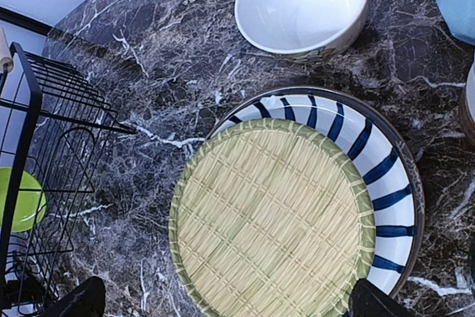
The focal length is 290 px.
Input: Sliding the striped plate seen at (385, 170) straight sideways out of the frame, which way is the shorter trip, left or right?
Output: right
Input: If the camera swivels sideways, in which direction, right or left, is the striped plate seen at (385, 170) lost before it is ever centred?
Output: left
